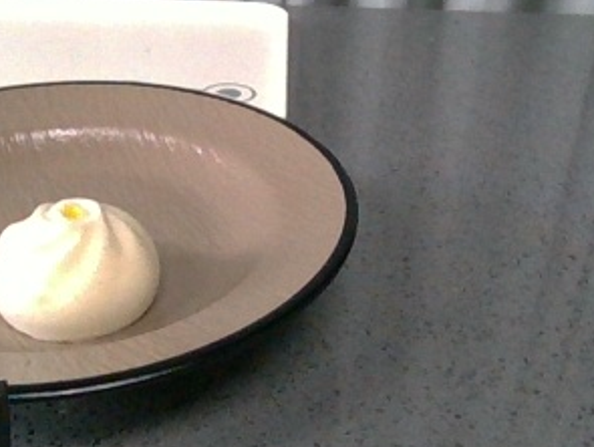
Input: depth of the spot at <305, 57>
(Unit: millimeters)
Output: 602 millimeters
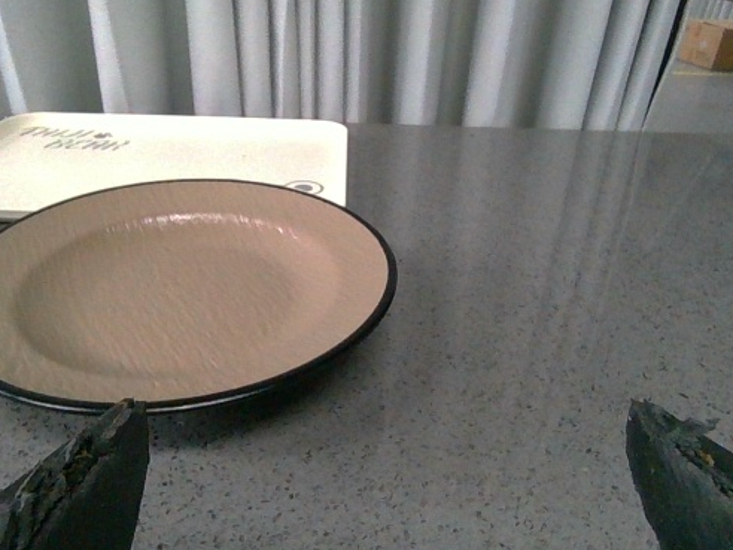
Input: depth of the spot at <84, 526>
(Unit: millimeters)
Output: 76 millimeters
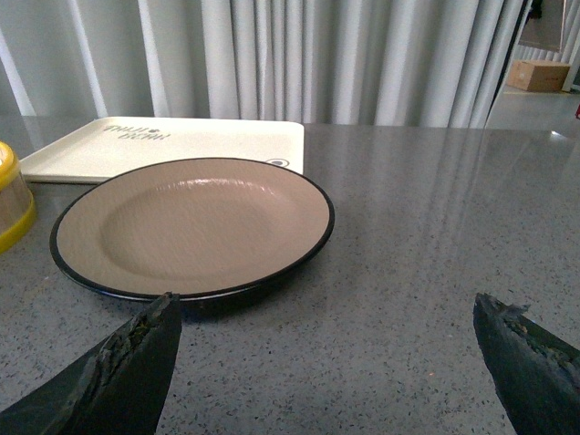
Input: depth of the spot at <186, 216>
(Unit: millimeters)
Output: 345 millimeters
